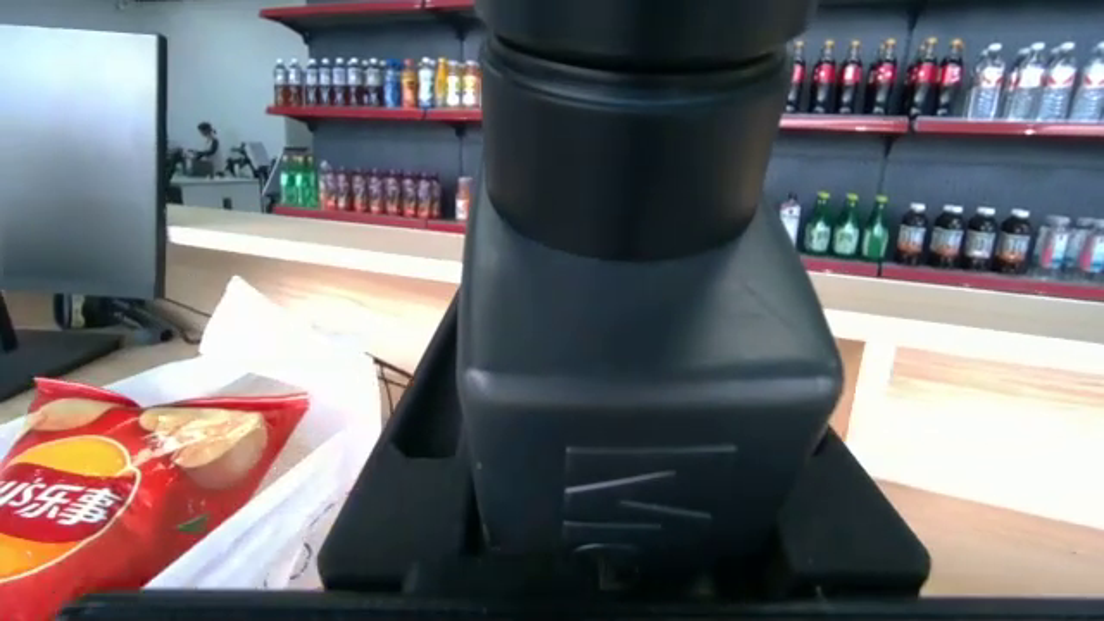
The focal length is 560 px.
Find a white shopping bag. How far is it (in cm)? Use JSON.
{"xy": [263, 342], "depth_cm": 31.7}
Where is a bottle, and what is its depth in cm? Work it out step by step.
Pixel: (953, 61)
Endpoints: (947, 114), (954, 40)
Span in the image = sqrt((954 - 947)**2 + (114 - 40)**2) = 74 px
Actual span ~ 19.2 cm
Depth = focal length * actual span / span in the image = 560 * 19.2 / 74 = 145.3 cm
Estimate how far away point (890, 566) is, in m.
0.067
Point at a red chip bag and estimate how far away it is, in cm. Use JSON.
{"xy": [128, 476], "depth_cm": 25.9}
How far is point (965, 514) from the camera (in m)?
0.387
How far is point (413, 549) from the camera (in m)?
0.068
